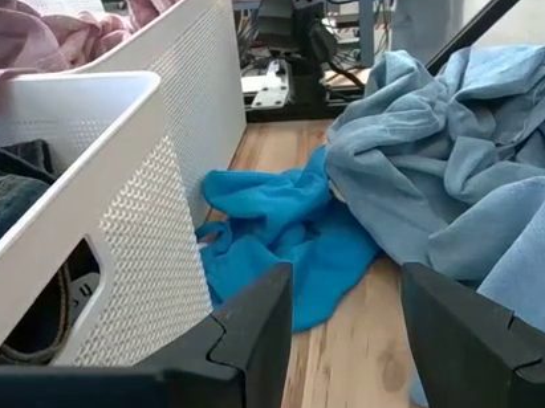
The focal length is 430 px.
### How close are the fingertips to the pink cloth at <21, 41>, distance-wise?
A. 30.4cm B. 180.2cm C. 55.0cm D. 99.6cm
A

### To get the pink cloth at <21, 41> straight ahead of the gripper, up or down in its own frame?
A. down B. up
B

